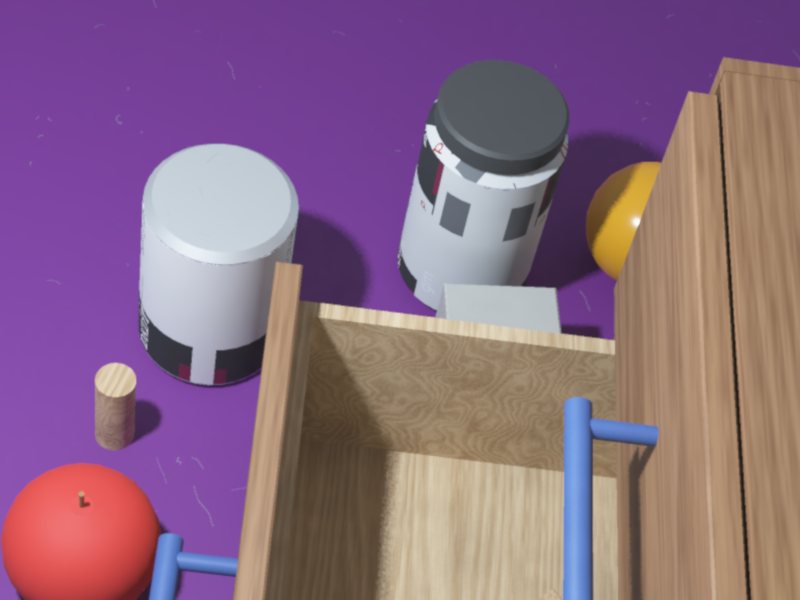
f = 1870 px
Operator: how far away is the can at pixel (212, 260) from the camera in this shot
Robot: 87.1 cm
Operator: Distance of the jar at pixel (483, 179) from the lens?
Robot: 91.1 cm
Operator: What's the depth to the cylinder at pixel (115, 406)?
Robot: 89.6 cm
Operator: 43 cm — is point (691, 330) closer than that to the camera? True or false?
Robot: False
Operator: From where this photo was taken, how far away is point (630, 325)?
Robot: 78.9 cm
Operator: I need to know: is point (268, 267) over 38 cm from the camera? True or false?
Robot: True
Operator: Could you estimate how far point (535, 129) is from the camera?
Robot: 91.1 cm
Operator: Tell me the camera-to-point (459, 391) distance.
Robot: 89.1 cm
